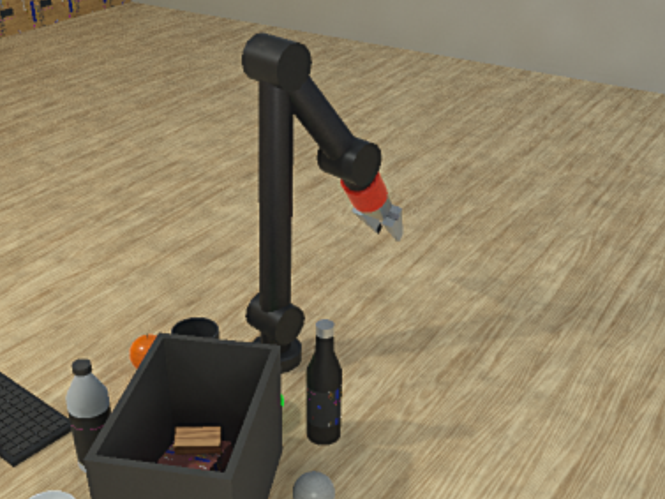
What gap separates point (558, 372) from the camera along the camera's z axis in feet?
5.302

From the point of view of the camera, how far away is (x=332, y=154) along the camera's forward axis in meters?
1.443

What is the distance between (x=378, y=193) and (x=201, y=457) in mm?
597

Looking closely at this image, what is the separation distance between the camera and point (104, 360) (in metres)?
1.624

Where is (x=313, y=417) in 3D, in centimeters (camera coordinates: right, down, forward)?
(-3.3, 28.3, 139.9)

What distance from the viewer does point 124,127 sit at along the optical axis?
8.975 ft

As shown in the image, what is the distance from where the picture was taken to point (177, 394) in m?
1.370

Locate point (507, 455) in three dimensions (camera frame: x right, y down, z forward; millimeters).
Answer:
(295, 349, 1410)

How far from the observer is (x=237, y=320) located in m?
1.758

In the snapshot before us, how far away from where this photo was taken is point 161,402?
133.3 centimetres

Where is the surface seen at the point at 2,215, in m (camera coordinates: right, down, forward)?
(-0.865, -0.088, 2.170)

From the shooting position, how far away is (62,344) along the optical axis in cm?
166.9

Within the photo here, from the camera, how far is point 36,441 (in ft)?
4.563
